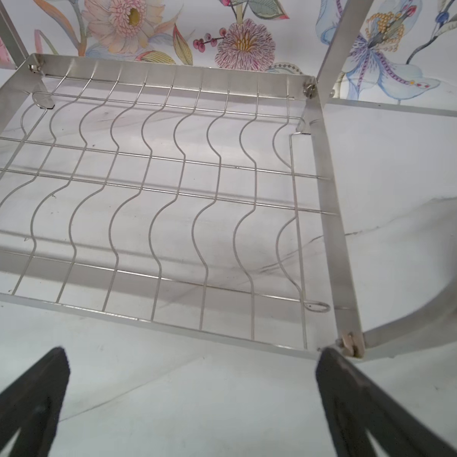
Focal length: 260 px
Question: Does the dish rack at (132, 192) lie left or right of the jaws? Tell me briefly.
Answer: Hmm, left.

Question: How far off is the dish rack at (132, 192) from whoever took this picture (metres)? Answer in a sentence.
Answer: I'd estimate 0.282 m.

